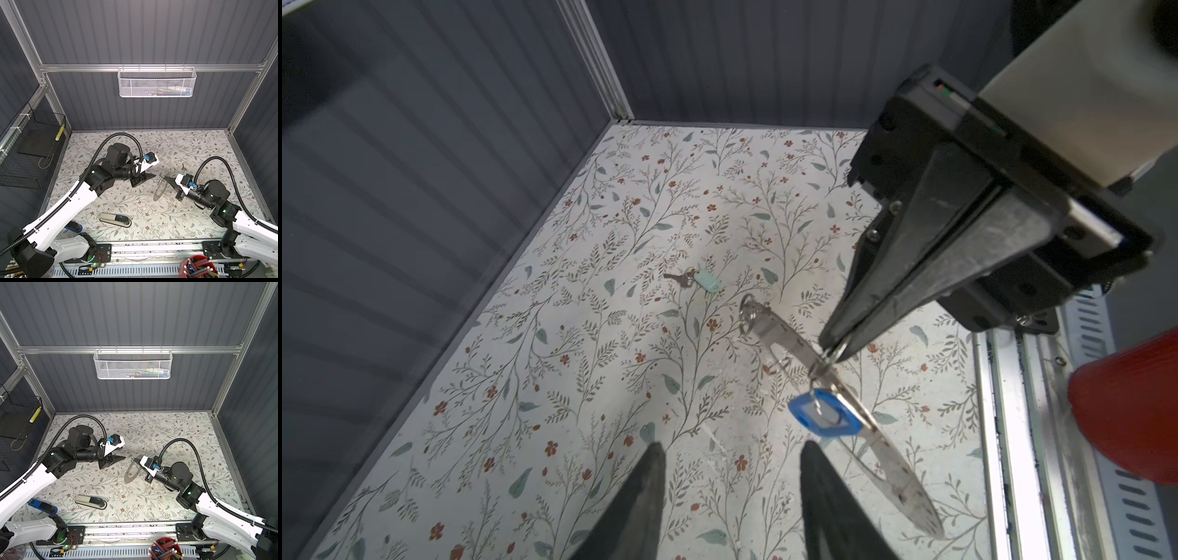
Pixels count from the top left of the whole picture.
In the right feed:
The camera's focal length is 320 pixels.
- How far does the hand need to go straight ahead to be even with the blue-tagged key at (825, 412)?
- 33mm
- Determine if the end effector, advanced 600mm along its pointing direction, would still be short of the mint-tagged key at (703, 280).
- no
- Identify whether the blue-tagged key at (825, 412) is left or right of the gripper in the image.
- right
